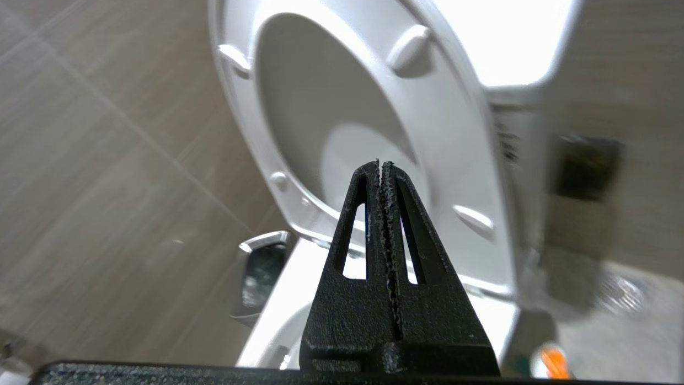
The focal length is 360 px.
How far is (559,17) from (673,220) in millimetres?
593

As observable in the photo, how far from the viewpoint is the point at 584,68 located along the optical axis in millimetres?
513

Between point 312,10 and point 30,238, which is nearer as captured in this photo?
point 312,10

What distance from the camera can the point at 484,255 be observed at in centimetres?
43.6

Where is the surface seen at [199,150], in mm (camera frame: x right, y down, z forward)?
(-339, -100, 842)

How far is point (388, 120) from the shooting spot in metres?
0.397

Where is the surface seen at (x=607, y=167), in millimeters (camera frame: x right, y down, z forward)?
(458, -42, 602)

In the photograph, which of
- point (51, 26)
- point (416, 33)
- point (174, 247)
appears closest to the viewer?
point (416, 33)

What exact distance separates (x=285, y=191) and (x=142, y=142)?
0.361 meters

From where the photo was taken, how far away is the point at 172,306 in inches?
34.27

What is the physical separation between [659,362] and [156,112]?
1160 millimetres

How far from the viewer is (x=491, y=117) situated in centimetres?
30.6

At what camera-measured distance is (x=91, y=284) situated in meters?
0.718

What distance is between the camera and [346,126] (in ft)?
1.462

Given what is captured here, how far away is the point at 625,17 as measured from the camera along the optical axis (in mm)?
436

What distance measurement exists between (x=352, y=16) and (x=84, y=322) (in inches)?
31.63

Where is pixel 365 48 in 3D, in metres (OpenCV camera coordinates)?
(0.020, -0.123, 0.301)

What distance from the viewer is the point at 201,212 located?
0.880m

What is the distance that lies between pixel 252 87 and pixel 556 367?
24.26 inches

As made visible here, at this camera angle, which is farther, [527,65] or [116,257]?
[116,257]

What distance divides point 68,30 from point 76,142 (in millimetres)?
192

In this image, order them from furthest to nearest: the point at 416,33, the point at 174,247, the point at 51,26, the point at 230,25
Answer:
the point at 174,247 → the point at 51,26 → the point at 230,25 → the point at 416,33

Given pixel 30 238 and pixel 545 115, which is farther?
pixel 30 238
